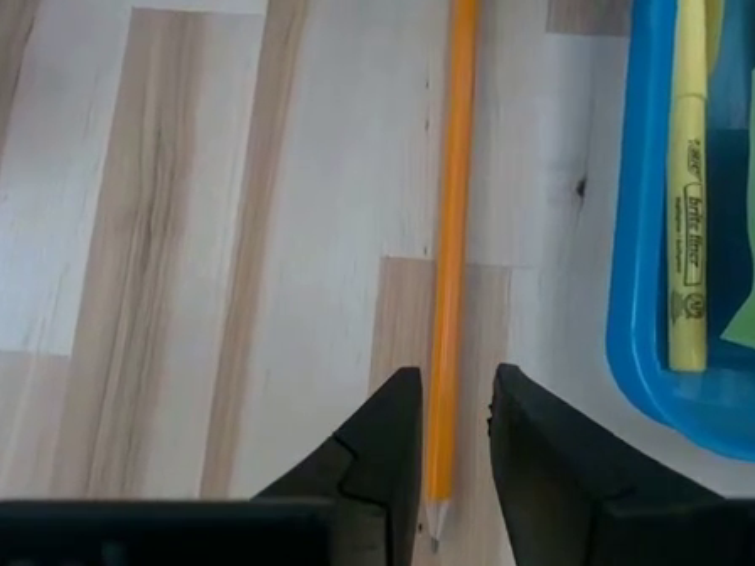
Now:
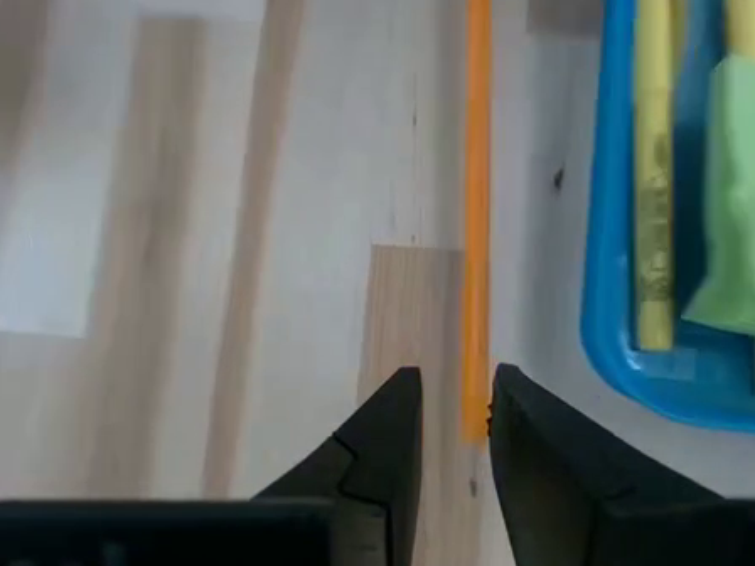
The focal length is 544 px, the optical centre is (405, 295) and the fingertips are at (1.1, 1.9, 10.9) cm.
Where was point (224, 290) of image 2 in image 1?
[223, 303]
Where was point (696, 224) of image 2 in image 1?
[735, 236]
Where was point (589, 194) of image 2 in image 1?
[617, 200]
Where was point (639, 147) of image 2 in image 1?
[672, 152]
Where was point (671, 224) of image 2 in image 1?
[705, 237]
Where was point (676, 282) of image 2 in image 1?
[710, 299]
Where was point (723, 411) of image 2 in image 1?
out of view
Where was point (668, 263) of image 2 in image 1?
[702, 279]
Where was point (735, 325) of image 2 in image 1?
out of view
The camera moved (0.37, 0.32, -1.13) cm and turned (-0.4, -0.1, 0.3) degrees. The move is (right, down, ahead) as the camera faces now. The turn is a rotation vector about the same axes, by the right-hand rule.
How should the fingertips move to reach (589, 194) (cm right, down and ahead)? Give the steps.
In image 1: (617, 200)
Lens distortion: small
With the camera's turn undone = (617, 200) rotated by (0.4, 0.1, -0.3) degrees = (618, 195)
Parallax in x = 618 − 589 = 29 px
Pixels from centre = 618 − 405 = 213 px
Depth = (focal length × move right − pixels from centre × move ahead) ÷ parallax = (544 × 0.37 − 213 × (-1.13)) ÷ 29 = (201.28 − (-240.69)) ÷ 29 = 441.97 ÷ 29 = 15.2 cm
Right of the camera = (x − centre x) × depth ÷ focal length = (589 − 405) × 15.2 ÷ 544 = 5.1 cm
Down from the camera = (y − centre y) × depth ÷ focal length = (194 − 295) × 15.2 ÷ 544 = -2.8 cm
From the fingertips = (right, down, depth) − fingertips = (5.1, -2.8, 15.2) − (1.1, 1.9, 10.9) = (4.0, -4.7, 4.3) cm
Between the fingers? no
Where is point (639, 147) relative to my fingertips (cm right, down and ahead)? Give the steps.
In image 1: (672, 152)
Lens distortion: small
With the camera's turn undone = (672, 152) rotated by (0.4, 0.1, -0.3) degrees = (673, 146)
Parallax in x = 673 − 639 = 34 px
Pixels from centre = 673 − 405 = 268 px
Depth = (focal length × move right − pixels from centre × move ahead) ÷ parallax = (544 × 0.37 − 268 × (-1.13)) ÷ 34 = (201.28 − (-302.84)) ÷ 34 = 504.12 ÷ 34 = 14.8 cm
Right of the camera = (x − centre x) × depth ÷ focal length = (639 − 405) × 14.8 ÷ 544 = 6.4 cm
Down from the camera = (y − centre y) × depth ÷ focal length = (147 − 295) × 14.8 ÷ 544 = -4.0 cm
From the fingertips = (right, down, depth) − fingertips = (6.4, -4.0, 14.8) − (1.1, 1.9, 10.9) = (5.3, -5.9, 3.9) cm
Between the fingers? no
